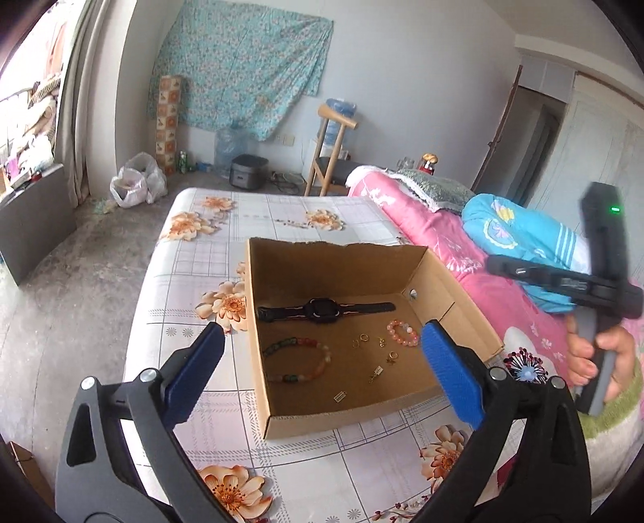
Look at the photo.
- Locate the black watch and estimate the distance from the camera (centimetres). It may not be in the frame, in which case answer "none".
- (322, 311), 36.6 cm
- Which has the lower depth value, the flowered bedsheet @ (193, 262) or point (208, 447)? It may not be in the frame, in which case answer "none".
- Point (208, 447).
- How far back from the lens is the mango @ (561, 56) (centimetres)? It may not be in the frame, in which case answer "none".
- none
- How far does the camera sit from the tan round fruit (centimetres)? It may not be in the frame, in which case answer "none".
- none
